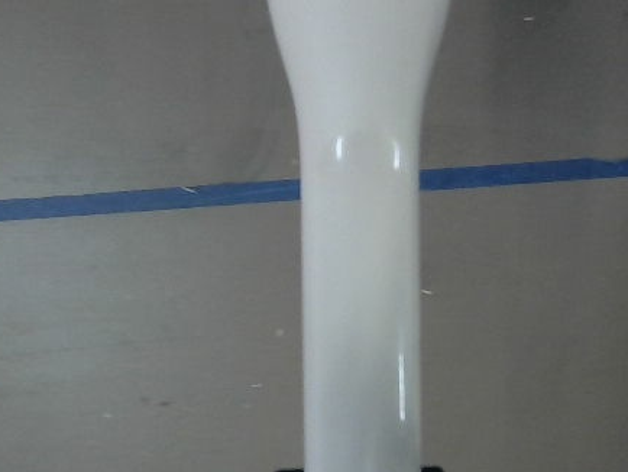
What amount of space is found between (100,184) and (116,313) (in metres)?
0.06

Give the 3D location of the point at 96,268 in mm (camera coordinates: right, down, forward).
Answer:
(-102, 15, 314)

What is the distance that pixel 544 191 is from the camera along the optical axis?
1.026 feet

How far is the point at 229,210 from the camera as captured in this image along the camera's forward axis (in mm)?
308

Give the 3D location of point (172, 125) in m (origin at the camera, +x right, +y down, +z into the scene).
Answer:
(-0.061, -0.048, 0.293)

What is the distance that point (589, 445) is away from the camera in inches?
14.38

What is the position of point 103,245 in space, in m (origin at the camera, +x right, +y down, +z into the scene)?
(-0.098, 0.004, 0.310)

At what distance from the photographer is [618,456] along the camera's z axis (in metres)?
0.37

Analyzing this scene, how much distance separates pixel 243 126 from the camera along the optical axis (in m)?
0.29

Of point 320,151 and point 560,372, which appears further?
point 560,372

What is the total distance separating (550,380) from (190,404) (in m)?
0.19

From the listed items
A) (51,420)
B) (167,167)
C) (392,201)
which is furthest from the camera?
(51,420)

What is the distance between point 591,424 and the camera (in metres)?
0.36

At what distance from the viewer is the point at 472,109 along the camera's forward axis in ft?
0.98

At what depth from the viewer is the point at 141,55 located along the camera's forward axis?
0.28 metres

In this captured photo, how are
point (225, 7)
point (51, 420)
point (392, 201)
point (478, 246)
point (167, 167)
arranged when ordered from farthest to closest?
point (51, 420) → point (478, 246) → point (167, 167) → point (225, 7) → point (392, 201)

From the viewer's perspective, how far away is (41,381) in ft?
1.09

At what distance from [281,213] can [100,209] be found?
8.2 centimetres

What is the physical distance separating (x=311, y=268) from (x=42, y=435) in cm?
27.4

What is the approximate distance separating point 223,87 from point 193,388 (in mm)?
152

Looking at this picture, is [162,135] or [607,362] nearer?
[162,135]

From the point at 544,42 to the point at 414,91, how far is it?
188mm

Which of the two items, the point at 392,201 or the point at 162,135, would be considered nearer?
the point at 392,201
